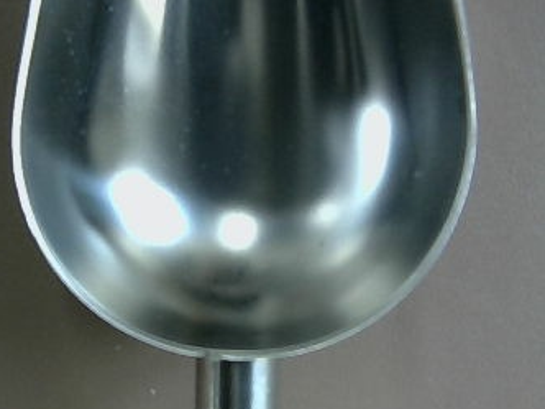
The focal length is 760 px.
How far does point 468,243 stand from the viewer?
0.204 meters

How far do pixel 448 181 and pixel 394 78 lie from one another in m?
0.025

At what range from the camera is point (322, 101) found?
0.533ft

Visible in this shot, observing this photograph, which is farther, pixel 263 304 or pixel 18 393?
pixel 18 393

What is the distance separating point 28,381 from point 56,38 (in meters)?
0.102

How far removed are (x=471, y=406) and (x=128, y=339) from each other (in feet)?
0.310

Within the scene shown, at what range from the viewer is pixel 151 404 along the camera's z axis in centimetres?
20.8

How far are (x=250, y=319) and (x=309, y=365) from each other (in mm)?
54

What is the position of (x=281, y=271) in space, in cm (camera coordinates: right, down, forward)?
(0.2, 1.4, 16.0)

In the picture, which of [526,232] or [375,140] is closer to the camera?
[375,140]

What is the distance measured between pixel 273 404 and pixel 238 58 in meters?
0.097

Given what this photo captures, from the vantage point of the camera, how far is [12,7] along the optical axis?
0.193 m

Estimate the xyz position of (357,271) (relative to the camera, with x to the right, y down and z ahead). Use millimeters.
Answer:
(18, 14, 162)

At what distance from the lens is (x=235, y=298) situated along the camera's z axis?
15.9 centimetres

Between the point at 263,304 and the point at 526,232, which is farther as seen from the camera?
the point at 526,232

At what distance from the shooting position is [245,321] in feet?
0.523

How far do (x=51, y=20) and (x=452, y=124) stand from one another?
0.086 metres

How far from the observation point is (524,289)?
0.206 meters

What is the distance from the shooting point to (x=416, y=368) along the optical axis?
8.21 inches

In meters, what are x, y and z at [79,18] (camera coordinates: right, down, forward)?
(-0.040, -0.039, 0.156)

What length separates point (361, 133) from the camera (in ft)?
0.533
